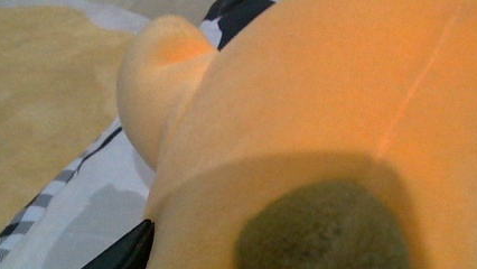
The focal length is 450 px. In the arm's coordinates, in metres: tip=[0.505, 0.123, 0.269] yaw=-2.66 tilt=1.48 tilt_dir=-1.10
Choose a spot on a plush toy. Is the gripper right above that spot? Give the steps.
Plush toy: pixel (362, 163)
Where the gripper would land: (336, 239)
Error right in the image: about 0.000 m
Error up in the image: about -0.011 m, after correcting for the viewing angle (in raw pixels, the point is above the landing spot)
Image right, in the arm's axes = (cos(yaw), sin(yaw)) = (cos(-2.66), sin(-2.66)) = (-0.886, -0.463)
Image up, in the arm's axes = (-sin(yaw), cos(yaw)) = (0.463, -0.886)
Move = error right * image right + error up * image up = 0.000 * (-0.886, -0.463) + (-0.011) * (0.463, -0.886) = (-0.005, 0.010) m
New position = tip + move = (0.505, 0.123) + (-0.005, 0.010) = (0.500, 0.133) m
Distance to move = sqrt((-0.005)^2 + 0.010^2) = 0.011 m
Lined up (within 0.02 m)? 0.011 < 0.02, so yes
